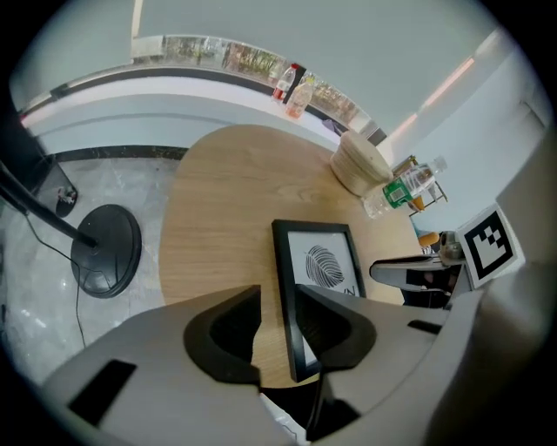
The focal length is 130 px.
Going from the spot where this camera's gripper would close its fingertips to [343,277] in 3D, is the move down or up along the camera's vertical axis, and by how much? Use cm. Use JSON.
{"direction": "down", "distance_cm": 3.2}

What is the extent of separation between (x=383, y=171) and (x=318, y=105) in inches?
37.72

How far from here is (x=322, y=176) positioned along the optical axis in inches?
11.31

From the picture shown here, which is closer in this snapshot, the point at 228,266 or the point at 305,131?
the point at 228,266

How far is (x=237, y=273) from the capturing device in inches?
5.18

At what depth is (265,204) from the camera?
7.35 inches

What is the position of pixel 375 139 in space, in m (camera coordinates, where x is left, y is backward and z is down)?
(-0.999, -1.052, -0.856)

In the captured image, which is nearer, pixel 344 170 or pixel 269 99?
pixel 344 170

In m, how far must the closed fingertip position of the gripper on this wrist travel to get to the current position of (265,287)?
0.042

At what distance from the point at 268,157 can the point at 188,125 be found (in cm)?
57.1

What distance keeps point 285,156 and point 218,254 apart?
0.752ft

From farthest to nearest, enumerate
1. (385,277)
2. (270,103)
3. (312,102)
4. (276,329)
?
(312,102)
(270,103)
(385,277)
(276,329)

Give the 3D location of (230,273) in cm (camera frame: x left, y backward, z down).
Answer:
(5.2, -12.9, 5.4)

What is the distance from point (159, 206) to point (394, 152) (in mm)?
1809

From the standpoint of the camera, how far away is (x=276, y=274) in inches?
5.88

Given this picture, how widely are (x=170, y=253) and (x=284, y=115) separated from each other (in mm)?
728

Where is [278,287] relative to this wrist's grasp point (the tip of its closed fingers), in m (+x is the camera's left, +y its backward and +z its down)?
(0.009, -0.034, 0.022)

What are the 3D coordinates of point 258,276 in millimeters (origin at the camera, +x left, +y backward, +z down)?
(23, -140, 61)

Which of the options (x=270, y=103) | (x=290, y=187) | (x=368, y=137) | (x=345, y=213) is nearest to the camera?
(x=290, y=187)

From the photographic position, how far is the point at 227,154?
0.197m

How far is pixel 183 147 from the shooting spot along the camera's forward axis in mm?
552

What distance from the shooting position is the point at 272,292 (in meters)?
0.139

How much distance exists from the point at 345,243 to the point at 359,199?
191 millimetres

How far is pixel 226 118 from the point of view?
1.576 ft

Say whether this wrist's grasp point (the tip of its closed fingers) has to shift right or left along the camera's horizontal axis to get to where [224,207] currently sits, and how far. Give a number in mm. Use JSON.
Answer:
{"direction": "left", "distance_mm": 77}

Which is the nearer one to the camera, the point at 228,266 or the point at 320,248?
the point at 228,266

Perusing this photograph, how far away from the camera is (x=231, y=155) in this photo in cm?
19.9
